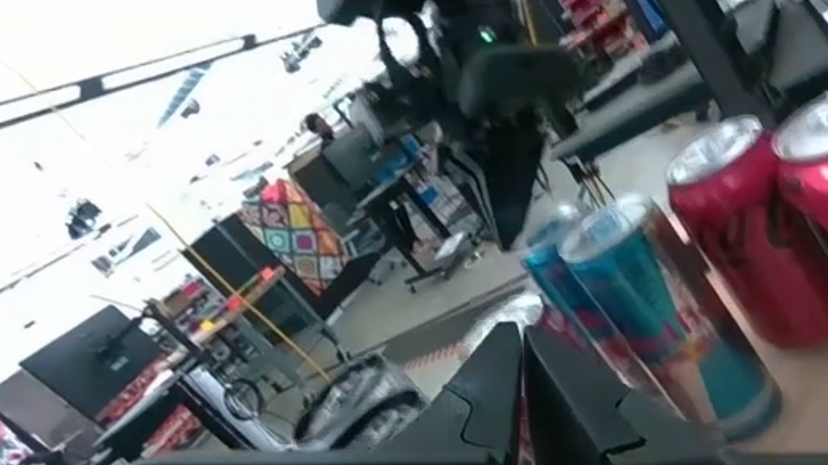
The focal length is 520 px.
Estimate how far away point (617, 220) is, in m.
0.25
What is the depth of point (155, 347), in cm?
299.5
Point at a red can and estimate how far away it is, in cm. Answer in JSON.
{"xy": [750, 233], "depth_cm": 24.3}
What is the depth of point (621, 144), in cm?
102.7
